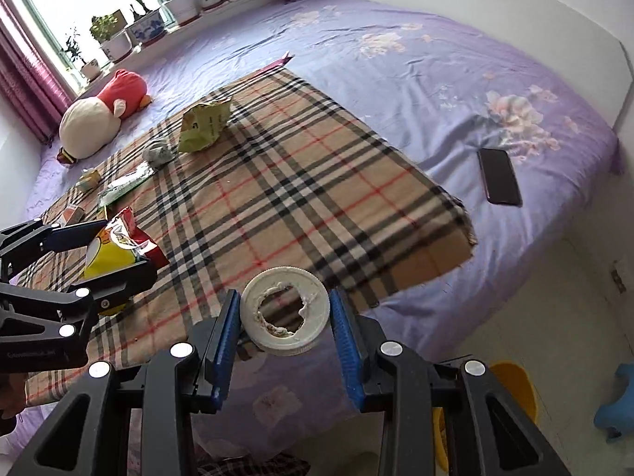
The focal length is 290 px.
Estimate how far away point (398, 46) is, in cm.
82.2
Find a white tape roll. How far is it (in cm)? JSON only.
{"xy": [275, 279], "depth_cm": 12.6}
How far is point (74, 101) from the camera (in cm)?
135.2
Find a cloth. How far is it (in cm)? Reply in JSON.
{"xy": [298, 185], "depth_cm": 23.5}
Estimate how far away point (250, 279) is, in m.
0.196
